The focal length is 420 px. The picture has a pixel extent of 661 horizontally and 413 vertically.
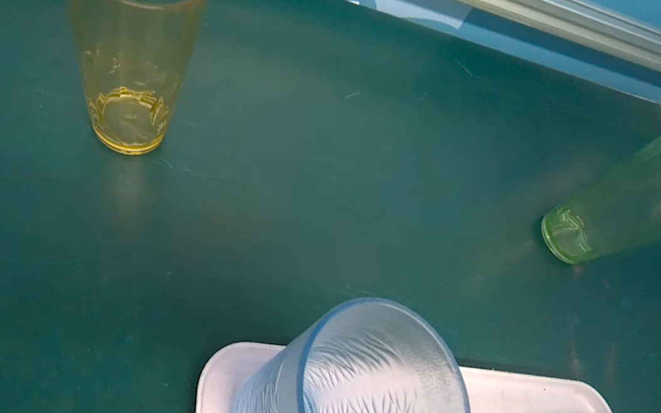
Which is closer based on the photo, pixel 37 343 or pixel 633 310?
pixel 37 343

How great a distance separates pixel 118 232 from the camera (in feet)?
0.935

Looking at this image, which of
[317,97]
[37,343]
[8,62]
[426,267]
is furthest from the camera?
[317,97]

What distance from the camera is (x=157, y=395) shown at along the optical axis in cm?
25.0

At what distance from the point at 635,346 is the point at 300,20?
1.575 feet

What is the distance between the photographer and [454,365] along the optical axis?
7.85 inches

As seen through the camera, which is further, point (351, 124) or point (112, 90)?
point (351, 124)

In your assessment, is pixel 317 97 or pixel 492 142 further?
pixel 492 142

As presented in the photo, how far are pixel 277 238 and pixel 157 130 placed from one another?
4.90 inches

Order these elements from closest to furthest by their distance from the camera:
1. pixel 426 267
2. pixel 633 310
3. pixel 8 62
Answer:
pixel 8 62 < pixel 426 267 < pixel 633 310

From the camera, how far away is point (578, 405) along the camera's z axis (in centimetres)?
41.9

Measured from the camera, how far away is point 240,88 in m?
0.401

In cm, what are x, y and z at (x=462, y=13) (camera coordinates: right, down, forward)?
(15.6, -22.0, 59.2)

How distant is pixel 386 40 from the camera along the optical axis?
535 millimetres

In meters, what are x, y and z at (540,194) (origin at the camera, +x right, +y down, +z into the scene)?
(0.232, -0.008, 0.535)

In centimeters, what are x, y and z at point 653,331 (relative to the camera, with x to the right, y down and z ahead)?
(34.4, 13.1, 51.9)

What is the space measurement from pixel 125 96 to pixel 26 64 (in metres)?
0.120

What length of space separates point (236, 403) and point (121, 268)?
12.0 centimetres

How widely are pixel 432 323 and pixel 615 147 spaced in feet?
1.406

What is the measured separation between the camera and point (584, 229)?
1.538 ft

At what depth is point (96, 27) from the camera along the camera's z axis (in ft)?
0.733

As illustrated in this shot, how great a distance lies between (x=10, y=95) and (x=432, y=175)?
0.391m

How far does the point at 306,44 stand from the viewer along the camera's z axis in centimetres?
46.9
